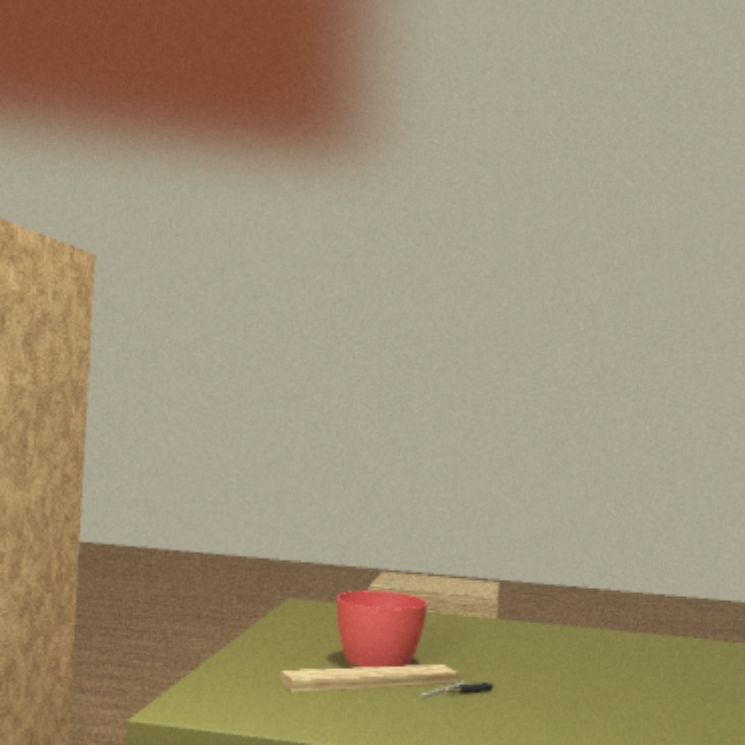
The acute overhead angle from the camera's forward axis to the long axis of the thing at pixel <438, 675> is 67°.
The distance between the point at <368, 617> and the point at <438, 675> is 97 millimetres.
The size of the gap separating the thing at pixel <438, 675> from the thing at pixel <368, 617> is 25 millimetres.
